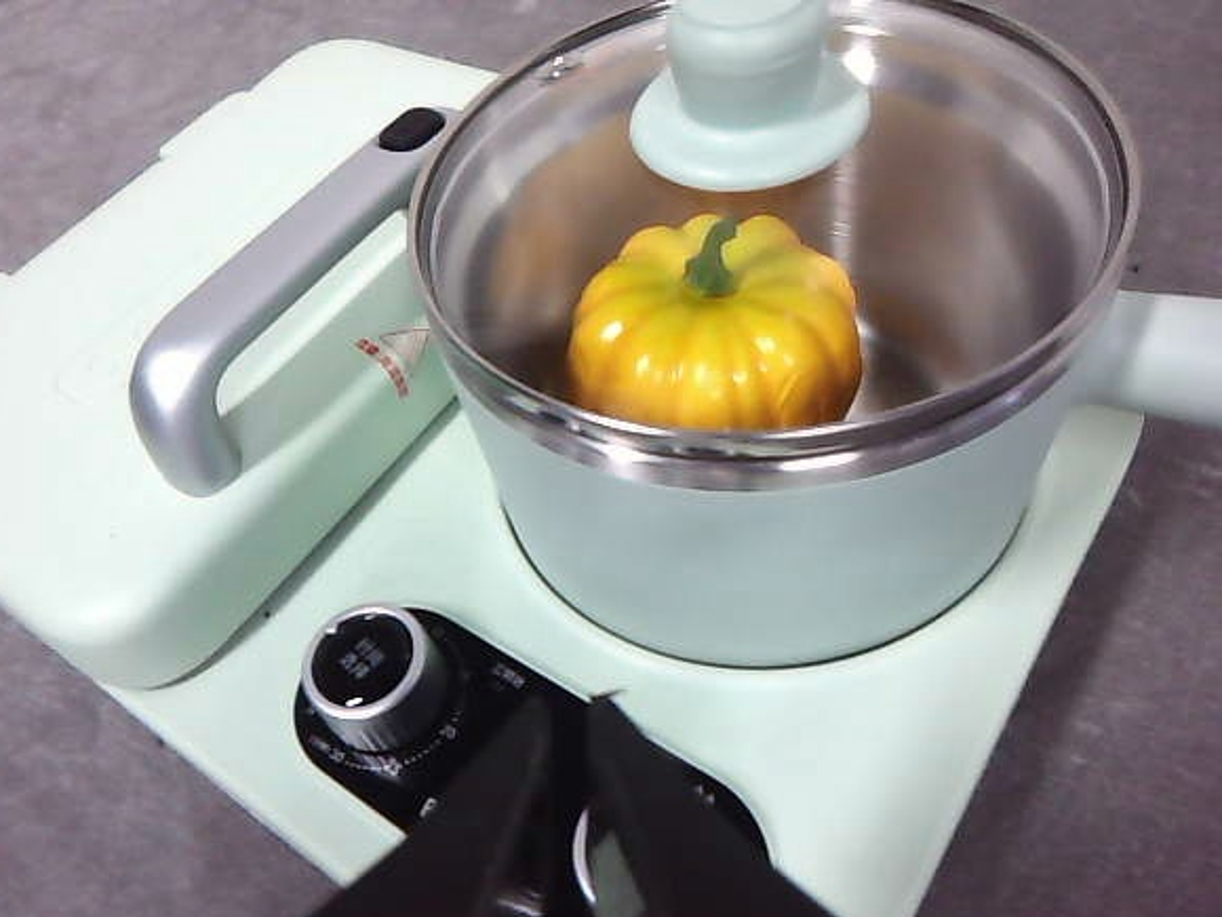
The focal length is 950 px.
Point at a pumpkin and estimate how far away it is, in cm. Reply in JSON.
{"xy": [717, 325], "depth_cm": 23.9}
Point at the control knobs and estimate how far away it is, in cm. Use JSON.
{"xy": [376, 675], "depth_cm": 23.5}
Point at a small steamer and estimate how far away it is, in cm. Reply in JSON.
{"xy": [759, 549], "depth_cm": 19.7}
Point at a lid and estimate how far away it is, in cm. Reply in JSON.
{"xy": [780, 127], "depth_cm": 19.1}
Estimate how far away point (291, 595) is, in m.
0.277
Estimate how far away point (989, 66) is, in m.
0.222
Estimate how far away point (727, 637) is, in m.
0.231
